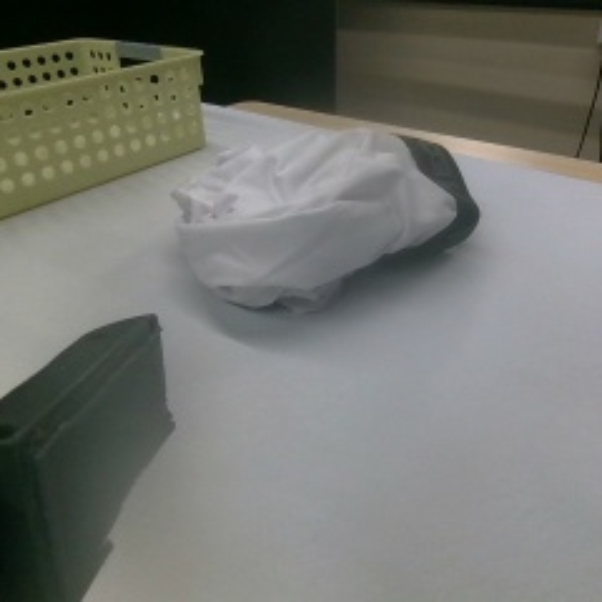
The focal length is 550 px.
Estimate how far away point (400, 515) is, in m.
0.184
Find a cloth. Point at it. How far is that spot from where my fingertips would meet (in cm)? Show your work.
Where the fingertips would meet: at (400, 332), depth ≈ 11.2 cm
Cloth: at (317, 214), depth ≈ 25.0 cm
Ahead = object depth - fingertip depth = 25.0 - 11.2 = 13.8 cm
Right of the fingertips ≈ -2.7 cm
Down from the fingertips ≈ -4.6 cm
Straight-line distance = sqrt(ahead^2 + right^2 + down^2) = sqrt(13.8^2 + (-2.7)^2 + (-4.6)^2) = 14.8 cm
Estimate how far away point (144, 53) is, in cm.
51.7
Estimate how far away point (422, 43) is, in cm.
151.0
